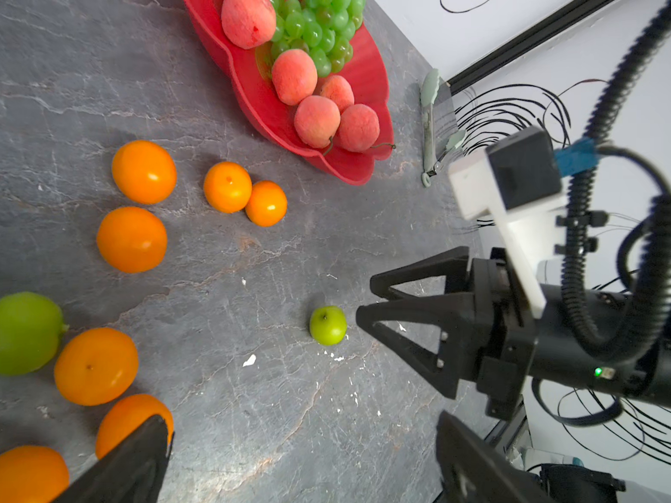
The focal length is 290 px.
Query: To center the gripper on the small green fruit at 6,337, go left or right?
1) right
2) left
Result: 2
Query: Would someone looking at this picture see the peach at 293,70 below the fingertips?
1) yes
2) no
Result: 2
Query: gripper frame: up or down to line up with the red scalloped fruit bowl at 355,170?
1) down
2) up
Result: 2
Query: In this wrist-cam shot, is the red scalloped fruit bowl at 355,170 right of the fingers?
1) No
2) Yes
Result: 2
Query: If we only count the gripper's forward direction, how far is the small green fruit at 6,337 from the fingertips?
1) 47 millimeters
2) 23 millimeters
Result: 2
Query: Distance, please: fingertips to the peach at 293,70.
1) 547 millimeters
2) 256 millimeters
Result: 2
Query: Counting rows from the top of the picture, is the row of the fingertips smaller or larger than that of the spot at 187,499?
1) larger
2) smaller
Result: 2
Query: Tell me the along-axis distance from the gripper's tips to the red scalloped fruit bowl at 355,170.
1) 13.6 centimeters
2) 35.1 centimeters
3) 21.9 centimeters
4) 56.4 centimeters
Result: 3
